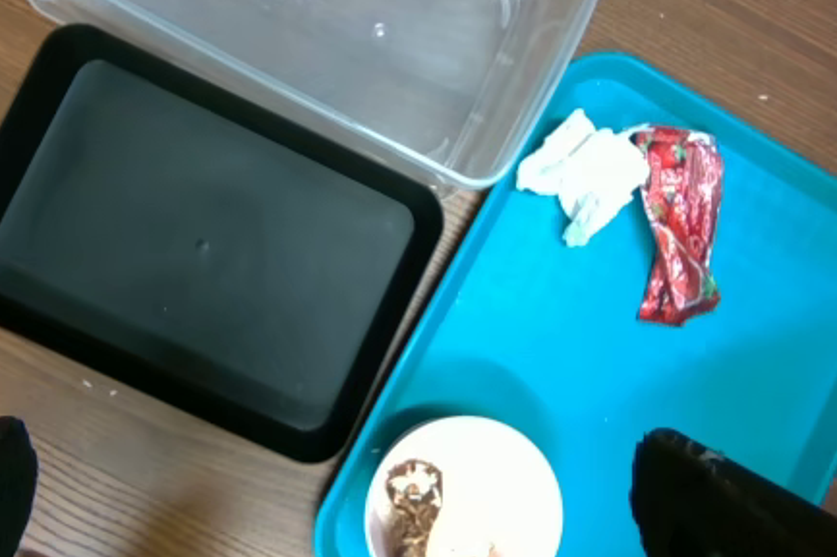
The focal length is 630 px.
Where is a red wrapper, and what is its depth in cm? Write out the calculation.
Pixel: (679, 151)
Edges: (677, 129), (685, 320)
Apparent size = sqrt((685 - 677)^2 + (320 - 129)^2) = 191 px
Actual size: about 13.0 cm
Depth = focal length * actual size / apparent size = 630 * 13.0 / 191 = 42.9 cm
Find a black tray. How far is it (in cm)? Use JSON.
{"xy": [182, 240], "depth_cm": 41.3}
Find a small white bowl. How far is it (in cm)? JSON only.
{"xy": [499, 482], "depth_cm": 39.9}
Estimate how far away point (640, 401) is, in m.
0.434
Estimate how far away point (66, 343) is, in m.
0.402
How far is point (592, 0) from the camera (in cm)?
33.6
